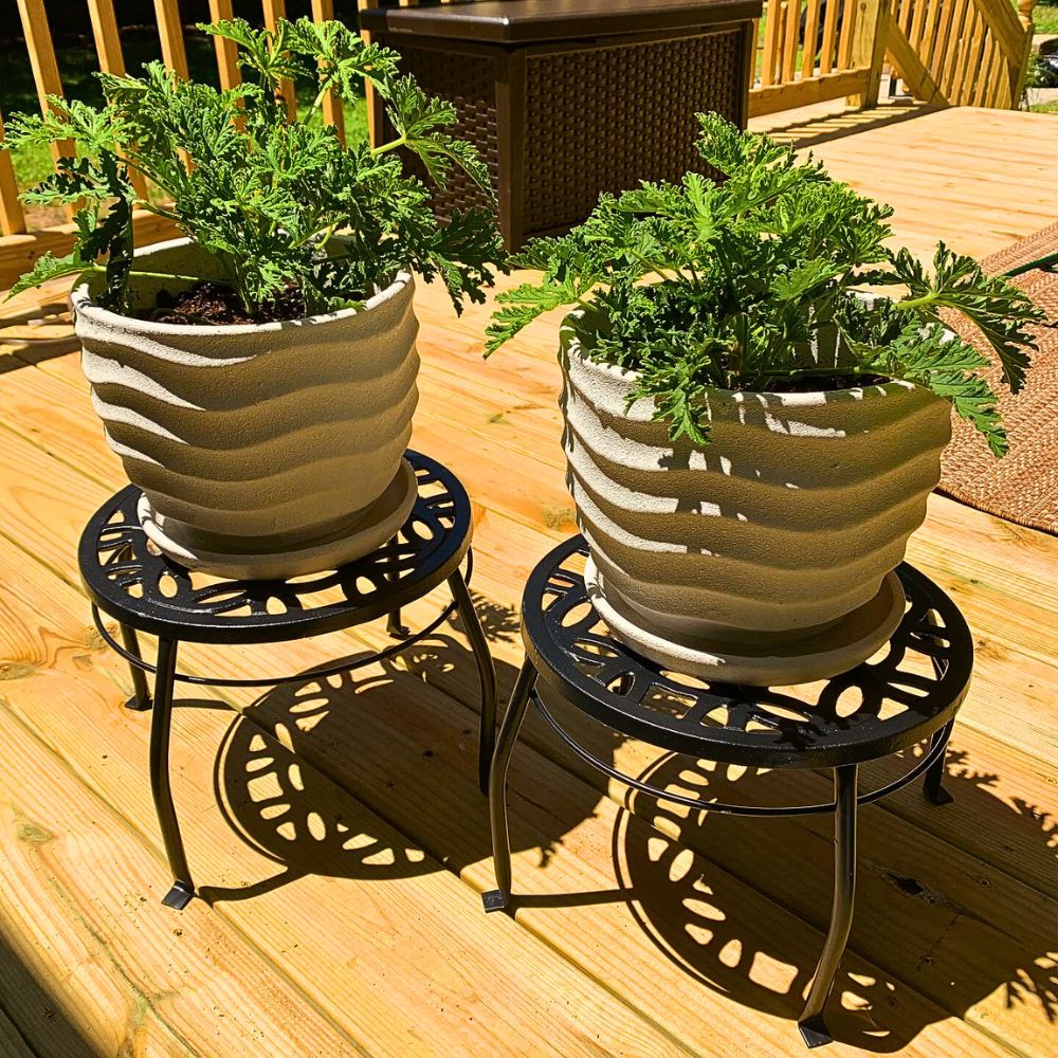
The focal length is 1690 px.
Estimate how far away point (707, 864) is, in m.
1.343
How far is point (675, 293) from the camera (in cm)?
110.5
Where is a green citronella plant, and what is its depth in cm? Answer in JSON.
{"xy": [766, 292], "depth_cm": 108.5}
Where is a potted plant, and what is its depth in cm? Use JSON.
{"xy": [759, 406], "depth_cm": 102.5}
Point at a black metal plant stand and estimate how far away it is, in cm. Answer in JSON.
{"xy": [742, 723], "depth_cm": 111.3}
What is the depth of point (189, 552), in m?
1.252
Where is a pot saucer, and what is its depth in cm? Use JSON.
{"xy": [768, 656], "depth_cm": 112.2}
